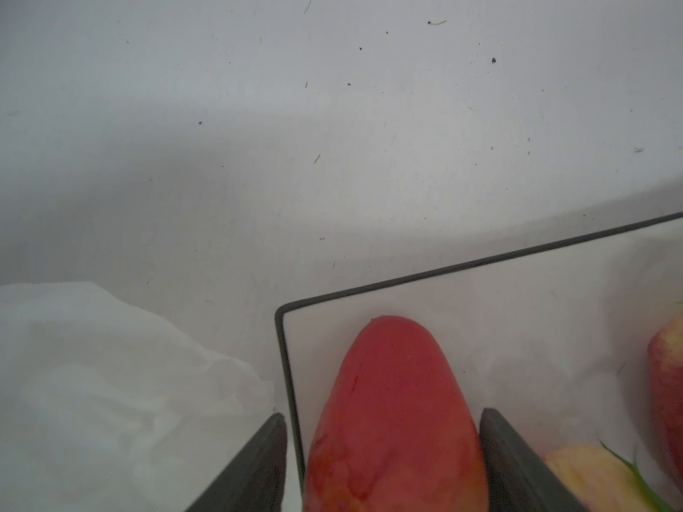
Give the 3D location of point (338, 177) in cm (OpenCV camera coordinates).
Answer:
(0.0, -3.9, 15.4)

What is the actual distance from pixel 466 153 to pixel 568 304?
83mm

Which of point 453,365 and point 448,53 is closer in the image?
point 453,365

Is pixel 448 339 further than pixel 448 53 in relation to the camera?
No

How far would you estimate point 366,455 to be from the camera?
0.072m

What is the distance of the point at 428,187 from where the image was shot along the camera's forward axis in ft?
0.476

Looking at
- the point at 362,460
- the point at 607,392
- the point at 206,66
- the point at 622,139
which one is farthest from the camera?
the point at 206,66

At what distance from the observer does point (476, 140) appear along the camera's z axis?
0.147 m

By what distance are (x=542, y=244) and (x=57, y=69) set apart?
30.2 cm

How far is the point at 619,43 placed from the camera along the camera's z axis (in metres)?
0.149

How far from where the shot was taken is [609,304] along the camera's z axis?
0.115m

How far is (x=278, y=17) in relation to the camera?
186 mm

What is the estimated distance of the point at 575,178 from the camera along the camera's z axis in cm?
13.5

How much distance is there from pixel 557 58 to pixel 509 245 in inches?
4.29

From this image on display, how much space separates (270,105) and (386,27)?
0.083 meters

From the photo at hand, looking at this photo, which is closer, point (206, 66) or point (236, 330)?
point (236, 330)

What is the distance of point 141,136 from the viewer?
7.06 inches

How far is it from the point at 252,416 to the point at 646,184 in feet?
0.709

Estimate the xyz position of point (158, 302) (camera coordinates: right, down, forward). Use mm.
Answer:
(-92, 22, 153)

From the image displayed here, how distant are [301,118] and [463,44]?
0.102 m

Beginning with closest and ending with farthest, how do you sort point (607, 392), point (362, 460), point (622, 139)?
point (362, 460)
point (607, 392)
point (622, 139)

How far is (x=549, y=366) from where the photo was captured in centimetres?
11.3

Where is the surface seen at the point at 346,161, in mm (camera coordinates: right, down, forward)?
(4, -48, 156)
